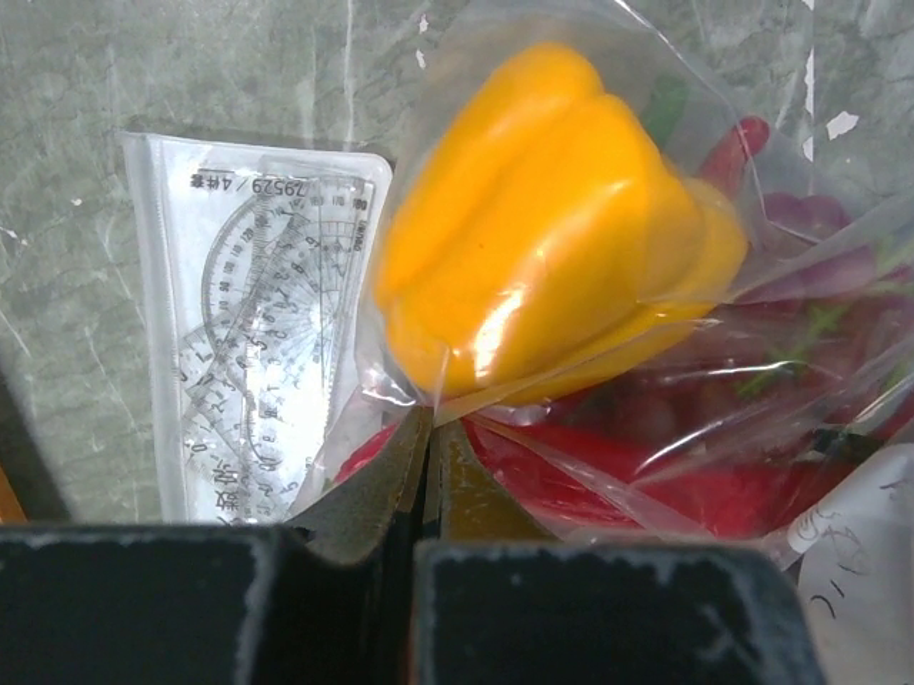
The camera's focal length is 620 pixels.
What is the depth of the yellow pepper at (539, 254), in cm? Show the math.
Physical size ~ 6.6 cm
Opposite edges: (412, 382), (651, 142)
Size in the image = sqrt((651 - 412)**2 + (382 - 142)**2) = 339 px
Depth = focal length * physical size / size in the image = 620 * 6.6 / 339 = 12.1 cm
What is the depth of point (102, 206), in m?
0.197
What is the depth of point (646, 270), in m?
0.122
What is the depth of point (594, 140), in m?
0.109
